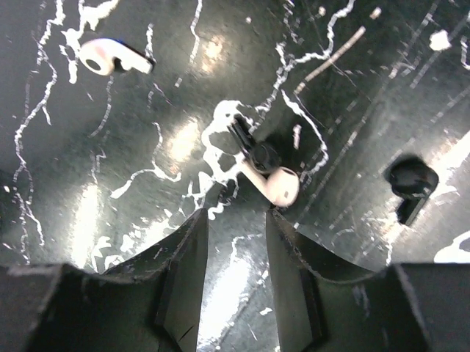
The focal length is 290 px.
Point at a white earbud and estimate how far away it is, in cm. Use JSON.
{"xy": [98, 53], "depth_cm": 13.0}
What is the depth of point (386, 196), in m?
0.136
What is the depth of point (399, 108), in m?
0.120
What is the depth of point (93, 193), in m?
0.178
